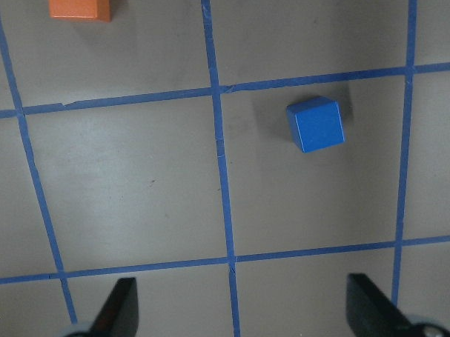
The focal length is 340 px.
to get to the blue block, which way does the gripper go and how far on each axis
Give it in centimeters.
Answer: 10.0 cm right, then 7.2 cm up, then 23.3 cm forward
